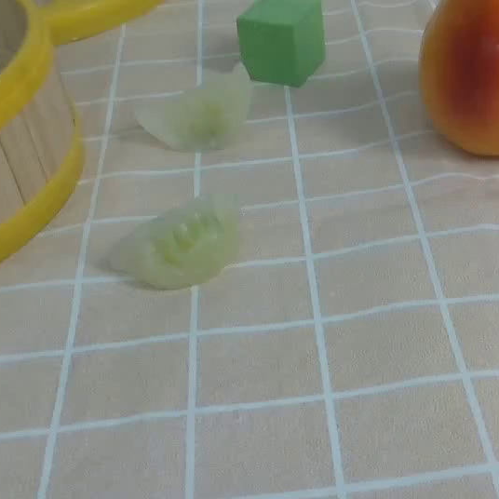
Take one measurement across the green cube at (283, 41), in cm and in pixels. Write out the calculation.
Actual size ≈ 4.9 cm
Opposite edges: (238, 41), (325, 41)
Size in the image = 325 - 238 = 87 px
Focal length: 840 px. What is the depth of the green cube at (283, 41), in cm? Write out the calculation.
Depth = focal length × actual size / size in the image = 840 × 4.9 / 87 = 47.3 cm
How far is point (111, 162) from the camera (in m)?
0.430
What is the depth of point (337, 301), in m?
0.337
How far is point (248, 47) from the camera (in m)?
0.465
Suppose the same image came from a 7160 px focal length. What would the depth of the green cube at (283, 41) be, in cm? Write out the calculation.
Depth = focal length × actual size / size in the image = 7160 × 4.9 / 87 = 403.3 cm
